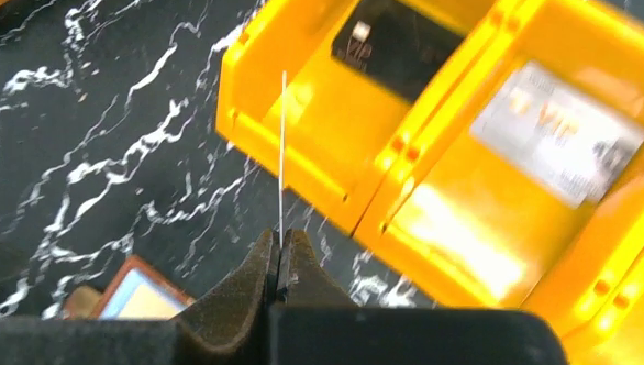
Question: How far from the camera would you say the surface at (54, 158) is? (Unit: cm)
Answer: 38.4cm.

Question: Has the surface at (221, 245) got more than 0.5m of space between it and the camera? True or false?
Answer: False.

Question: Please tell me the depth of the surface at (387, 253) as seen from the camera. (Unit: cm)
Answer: 29.0cm.

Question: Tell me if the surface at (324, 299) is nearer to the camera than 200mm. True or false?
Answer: True.

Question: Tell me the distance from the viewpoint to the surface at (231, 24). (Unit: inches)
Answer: 14.8in.

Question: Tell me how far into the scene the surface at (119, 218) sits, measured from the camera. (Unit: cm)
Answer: 36.6cm.

